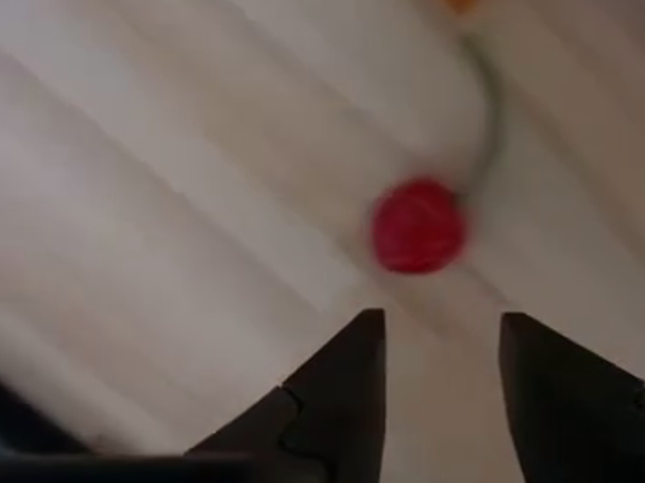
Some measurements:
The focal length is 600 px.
Before I do anything, I need to know how wide the small red cherry is. [cm]
2.3 centimeters
Find the distance between the small red cherry and the camera. [cm]
14.6 centimeters
